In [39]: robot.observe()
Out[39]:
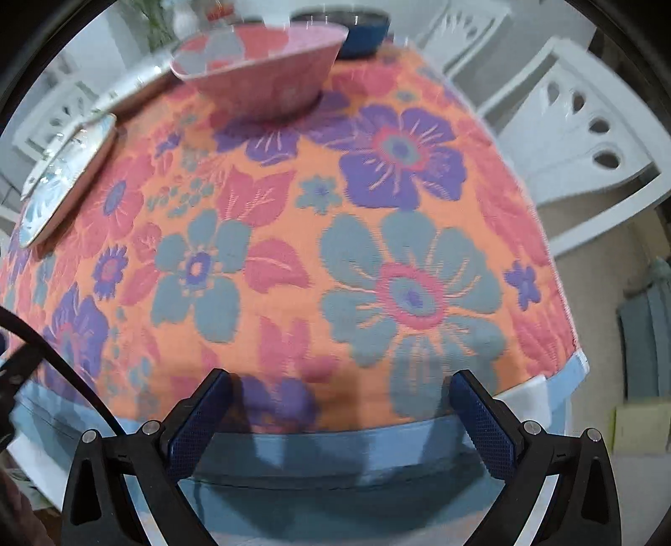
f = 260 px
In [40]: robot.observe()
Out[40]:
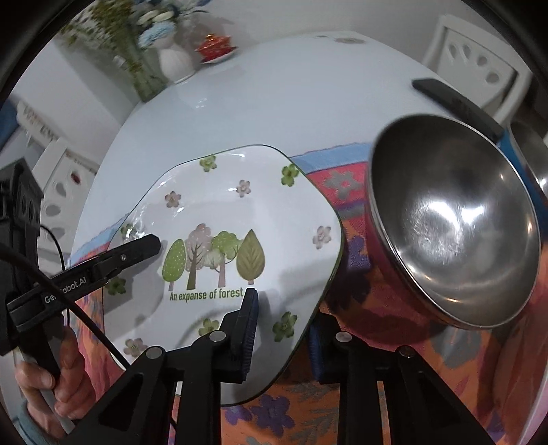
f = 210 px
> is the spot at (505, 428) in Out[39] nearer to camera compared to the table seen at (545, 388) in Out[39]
Yes.
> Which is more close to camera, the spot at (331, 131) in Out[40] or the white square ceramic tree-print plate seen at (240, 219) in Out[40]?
The white square ceramic tree-print plate seen at (240, 219) in Out[40].
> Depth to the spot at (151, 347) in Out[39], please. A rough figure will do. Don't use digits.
Thirteen centimetres.
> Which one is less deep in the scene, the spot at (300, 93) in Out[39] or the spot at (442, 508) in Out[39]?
The spot at (442, 508) in Out[39].
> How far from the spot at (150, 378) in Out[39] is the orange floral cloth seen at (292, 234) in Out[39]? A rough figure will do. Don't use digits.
Thirteen centimetres.
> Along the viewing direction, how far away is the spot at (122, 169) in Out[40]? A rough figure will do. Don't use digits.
Twenty-nine centimetres.
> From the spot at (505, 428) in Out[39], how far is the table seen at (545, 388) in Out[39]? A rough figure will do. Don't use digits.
Ten centimetres.
